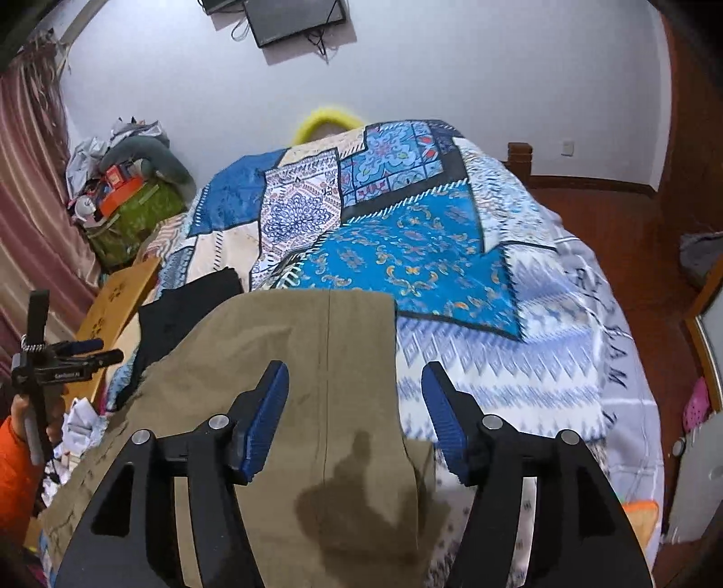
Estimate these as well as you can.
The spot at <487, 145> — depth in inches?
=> 44.0 inches
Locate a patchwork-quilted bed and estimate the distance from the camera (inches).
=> <452, 253>, 12.8 inches
